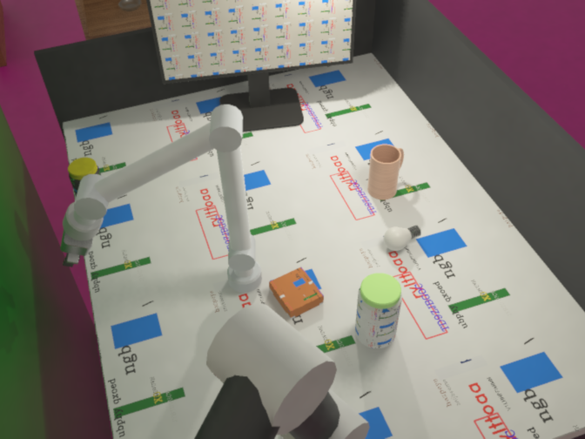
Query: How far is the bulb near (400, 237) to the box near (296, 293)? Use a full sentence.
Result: The bulb near (400, 237) and the box near (296, 293) are 0.26 meters apart.
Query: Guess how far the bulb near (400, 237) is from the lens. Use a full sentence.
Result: From the lens, the bulb near (400, 237) is about 1.37 meters away.
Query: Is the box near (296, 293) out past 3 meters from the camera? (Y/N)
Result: N
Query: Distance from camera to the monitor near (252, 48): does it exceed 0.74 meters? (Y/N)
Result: Y
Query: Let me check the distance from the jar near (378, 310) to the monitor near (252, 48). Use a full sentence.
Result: The monitor near (252, 48) lies at a distance from the jar near (378, 310) of about 0.80 meters.
